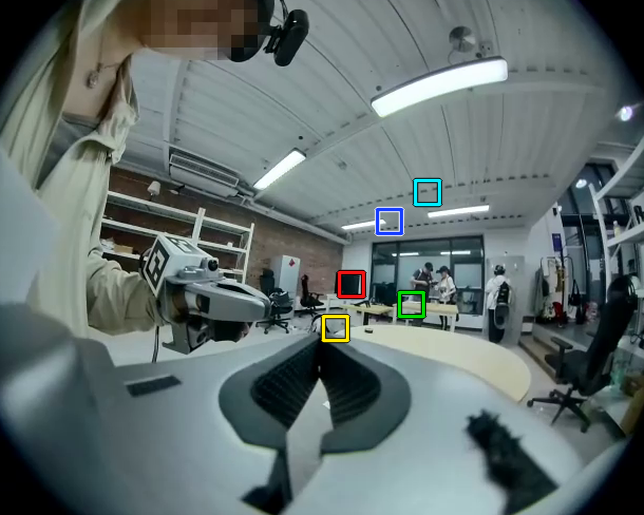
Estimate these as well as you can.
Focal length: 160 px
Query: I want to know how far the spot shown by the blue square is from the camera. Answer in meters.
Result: 4.40
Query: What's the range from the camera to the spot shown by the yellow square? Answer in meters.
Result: 3.43
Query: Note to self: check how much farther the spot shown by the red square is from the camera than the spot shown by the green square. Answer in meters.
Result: 0.74
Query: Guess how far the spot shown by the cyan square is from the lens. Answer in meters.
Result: 2.64
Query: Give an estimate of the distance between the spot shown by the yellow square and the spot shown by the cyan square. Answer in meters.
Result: 3.45
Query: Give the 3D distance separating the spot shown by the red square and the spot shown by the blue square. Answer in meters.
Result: 2.31
